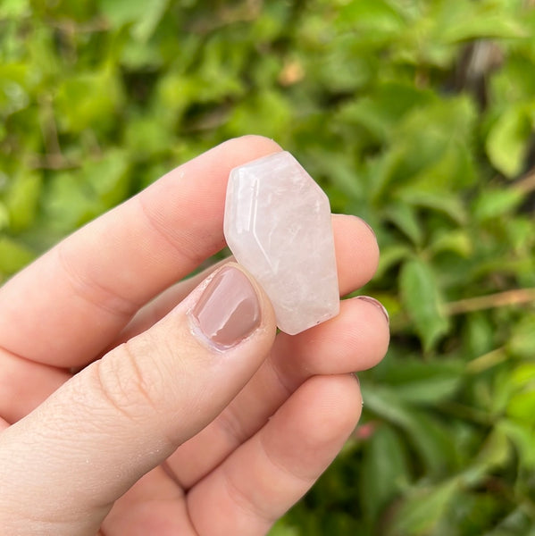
Q: Report the depth value at the translucent gemstone at x=285, y=239.
A: 156 mm
Q: Compute the depth of the spot at pixel x=244, y=407 in camera coordinates.
A: 185 mm
Q: From where the camera stands, is the spot at pixel x=184, y=351 or the spot at pixel x=316, y=158 closer?
A: The spot at pixel x=184, y=351
Q: Does the spot at pixel x=239, y=322 lie beyond 87 mm of the camera? Return a boolean.
A: True
Q: How far off is the spot at pixel x=184, y=351 from the translucent gemstone at x=285, y=239?
A: 28 mm
